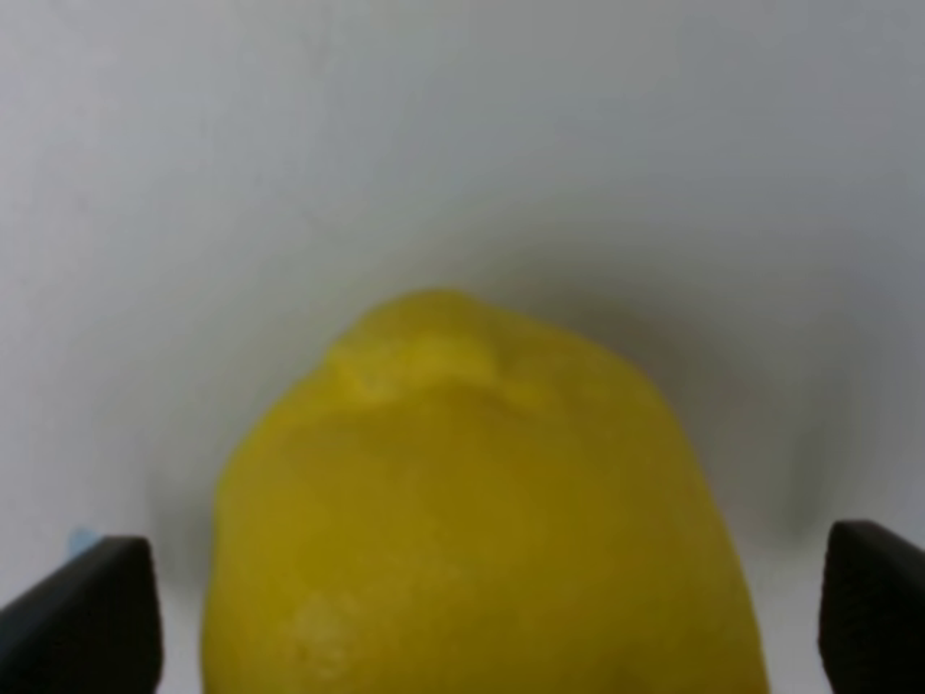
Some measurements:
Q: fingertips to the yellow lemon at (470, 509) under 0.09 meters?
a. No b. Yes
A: b.
